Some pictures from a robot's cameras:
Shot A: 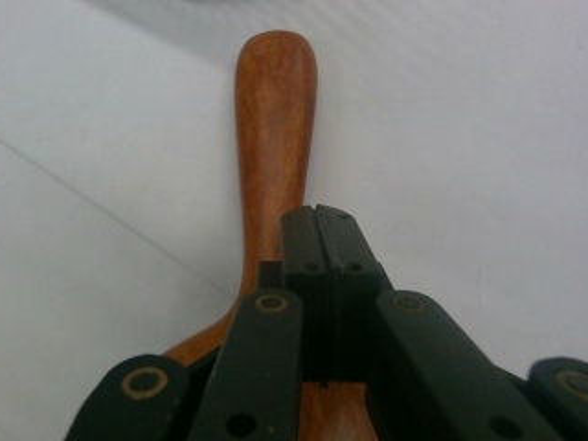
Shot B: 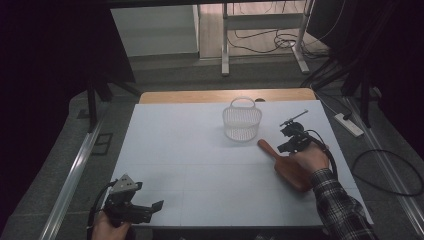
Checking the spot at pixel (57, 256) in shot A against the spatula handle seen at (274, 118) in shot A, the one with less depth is the spatula handle seen at (274, 118) in shot A.
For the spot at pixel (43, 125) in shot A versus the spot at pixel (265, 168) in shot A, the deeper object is the spot at pixel (43, 125) in shot A.
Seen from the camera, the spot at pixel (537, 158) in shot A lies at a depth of 149 millimetres.
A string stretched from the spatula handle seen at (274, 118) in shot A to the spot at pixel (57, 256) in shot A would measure 103 millimetres.
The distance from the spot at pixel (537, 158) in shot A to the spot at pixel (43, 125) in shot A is 195 millimetres.
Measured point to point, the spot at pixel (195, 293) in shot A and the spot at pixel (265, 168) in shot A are 57 millimetres apart.
